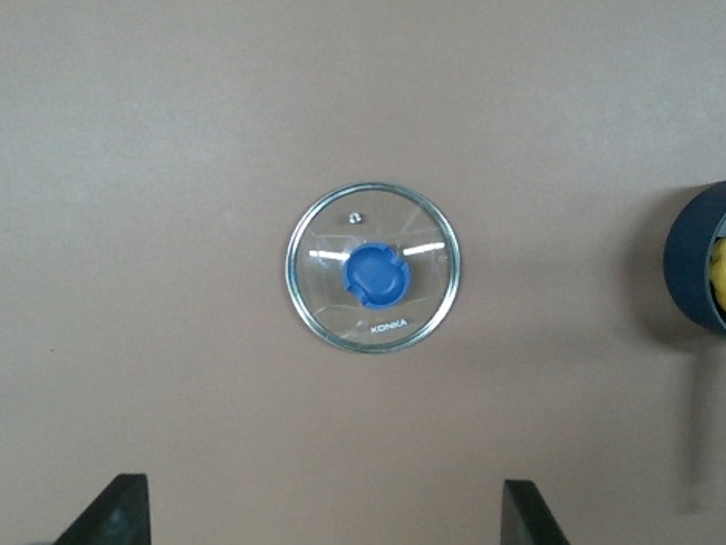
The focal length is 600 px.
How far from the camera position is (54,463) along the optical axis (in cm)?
61.7

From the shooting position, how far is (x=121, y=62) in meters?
0.57

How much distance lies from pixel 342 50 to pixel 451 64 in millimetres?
106

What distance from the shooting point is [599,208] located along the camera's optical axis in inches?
23.91

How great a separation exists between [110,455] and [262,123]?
1.234 ft

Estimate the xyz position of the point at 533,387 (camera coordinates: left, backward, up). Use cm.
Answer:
(-17.9, -62.7, -12.1)

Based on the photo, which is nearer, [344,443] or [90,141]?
[90,141]

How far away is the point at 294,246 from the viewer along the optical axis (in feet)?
1.96

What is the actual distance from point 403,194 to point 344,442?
0.865 feet

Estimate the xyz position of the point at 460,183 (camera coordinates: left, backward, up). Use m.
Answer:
(-0.097, -0.599, 0.088)

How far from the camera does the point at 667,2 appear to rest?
0.59 metres

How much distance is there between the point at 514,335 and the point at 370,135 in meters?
0.25

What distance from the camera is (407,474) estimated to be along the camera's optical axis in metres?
0.63

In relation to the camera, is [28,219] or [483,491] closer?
[28,219]

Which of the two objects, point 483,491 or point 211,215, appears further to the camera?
point 483,491

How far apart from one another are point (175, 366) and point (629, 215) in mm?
487

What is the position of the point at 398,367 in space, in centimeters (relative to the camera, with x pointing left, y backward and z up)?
(-3.7, -61.9, -9.9)

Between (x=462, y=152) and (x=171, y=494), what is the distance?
465mm

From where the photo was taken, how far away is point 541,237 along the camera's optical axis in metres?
0.61

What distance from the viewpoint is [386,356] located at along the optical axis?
617 millimetres

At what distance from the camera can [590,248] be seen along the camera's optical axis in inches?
24.08
